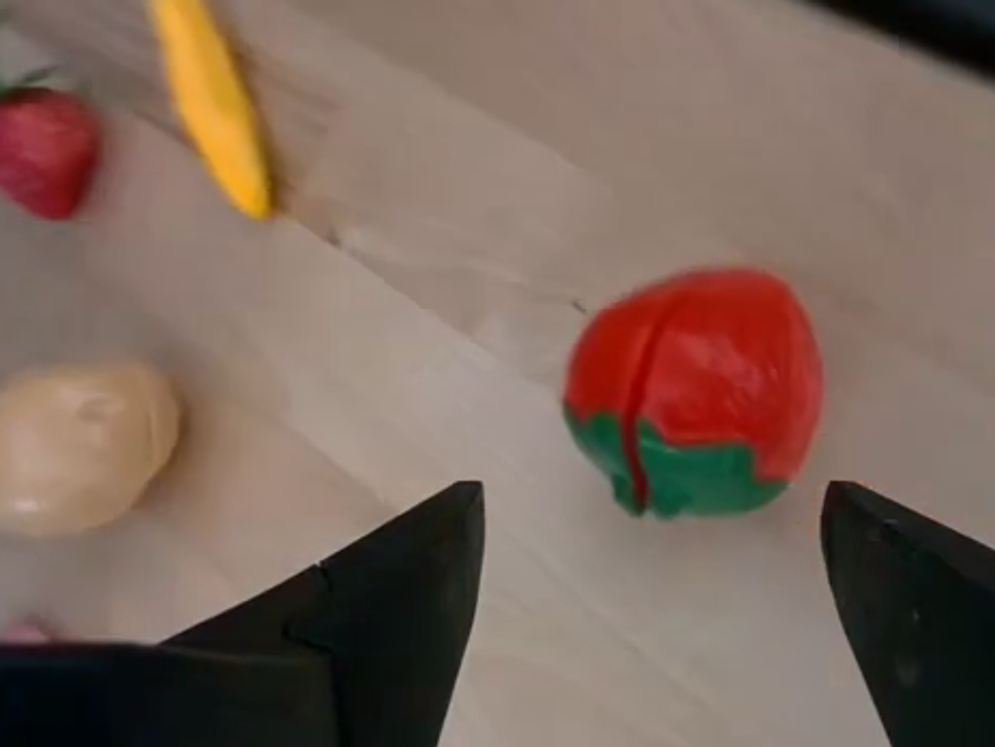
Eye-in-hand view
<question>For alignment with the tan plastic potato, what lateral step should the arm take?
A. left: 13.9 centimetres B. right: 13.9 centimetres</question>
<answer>A</answer>
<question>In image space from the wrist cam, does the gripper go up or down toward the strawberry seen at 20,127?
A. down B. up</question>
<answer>B</answer>
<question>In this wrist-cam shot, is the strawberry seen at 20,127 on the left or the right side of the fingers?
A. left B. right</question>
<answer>A</answer>
